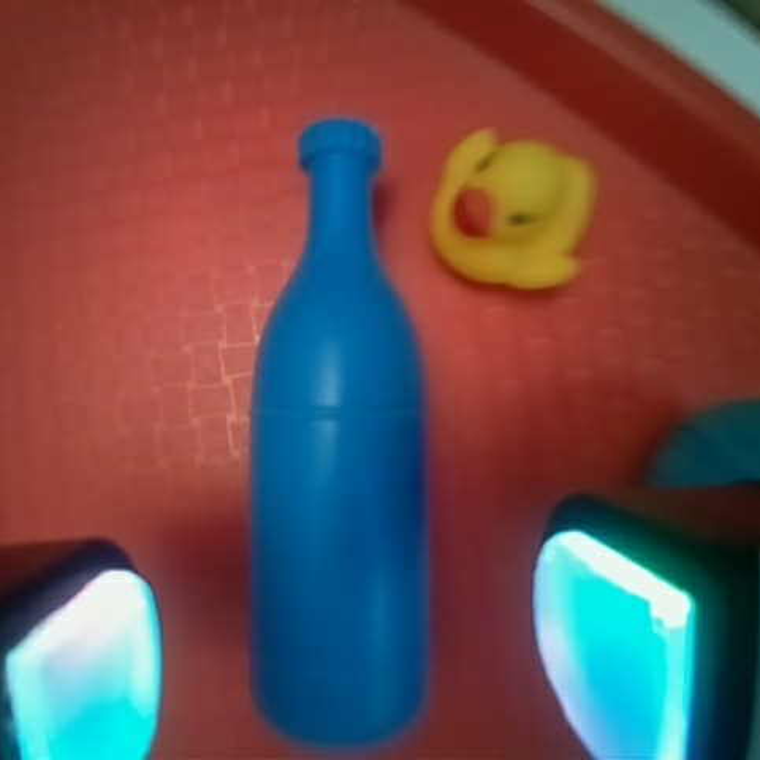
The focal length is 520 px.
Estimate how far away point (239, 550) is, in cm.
11.4
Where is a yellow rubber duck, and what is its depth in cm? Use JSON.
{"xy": [513, 208], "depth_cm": 9.1}
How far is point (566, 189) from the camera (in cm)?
9.5
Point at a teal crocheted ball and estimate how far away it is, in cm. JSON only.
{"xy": [759, 445], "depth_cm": 9.1}
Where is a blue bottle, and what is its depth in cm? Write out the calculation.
Position in the image: (339, 477)
Edge pixels: (252, 433), (423, 433)
Apparent size = 423 - 252 = 171 px
Actual size ≈ 3.1 cm
Depth = focal length · actual size / apparent size = 520 · 3.1 / 171 = 9.4 cm
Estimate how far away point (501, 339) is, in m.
0.116
